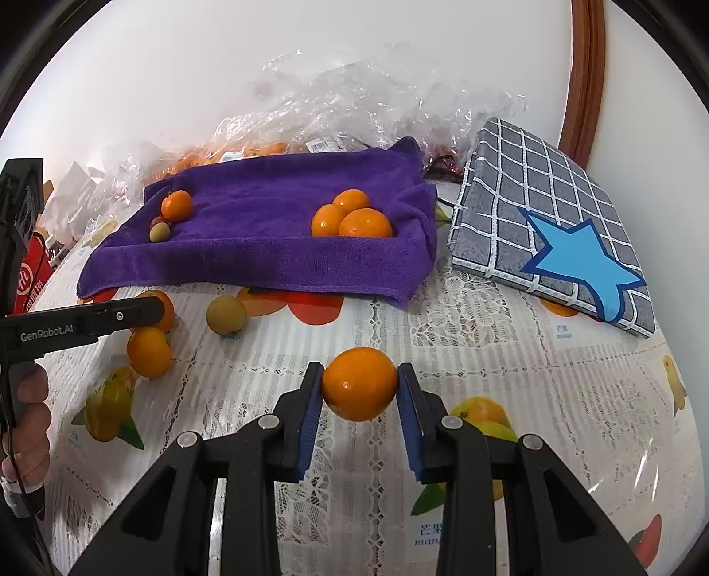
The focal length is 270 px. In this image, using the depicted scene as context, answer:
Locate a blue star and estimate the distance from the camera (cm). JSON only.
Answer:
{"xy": [550, 231], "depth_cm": 22.7}

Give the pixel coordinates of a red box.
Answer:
(31, 279)

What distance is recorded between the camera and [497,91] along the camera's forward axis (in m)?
0.274

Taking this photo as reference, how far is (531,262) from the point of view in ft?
0.622

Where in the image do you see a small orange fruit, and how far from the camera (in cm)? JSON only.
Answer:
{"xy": [359, 383], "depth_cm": 10.3}

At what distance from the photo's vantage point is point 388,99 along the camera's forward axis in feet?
1.039

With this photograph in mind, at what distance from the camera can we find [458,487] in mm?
51

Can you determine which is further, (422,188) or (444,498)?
(422,188)

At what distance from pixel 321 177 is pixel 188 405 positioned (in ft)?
1.004

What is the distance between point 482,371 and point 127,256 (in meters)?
0.320

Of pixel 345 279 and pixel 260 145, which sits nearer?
pixel 345 279

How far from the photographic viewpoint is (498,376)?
152 millimetres

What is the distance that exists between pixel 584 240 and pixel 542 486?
0.285 metres

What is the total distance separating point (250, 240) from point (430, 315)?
0.140 metres

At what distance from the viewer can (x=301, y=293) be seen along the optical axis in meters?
0.196

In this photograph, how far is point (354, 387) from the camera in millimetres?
102

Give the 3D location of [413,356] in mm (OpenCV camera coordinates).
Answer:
(33, 34, 164)

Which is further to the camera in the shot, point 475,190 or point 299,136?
point 299,136

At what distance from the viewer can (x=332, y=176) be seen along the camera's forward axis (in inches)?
13.01

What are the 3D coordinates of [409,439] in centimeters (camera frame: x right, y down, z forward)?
(1.7, 4.6, 8.2)

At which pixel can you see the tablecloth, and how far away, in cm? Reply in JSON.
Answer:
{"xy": [510, 355], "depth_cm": 16.1}
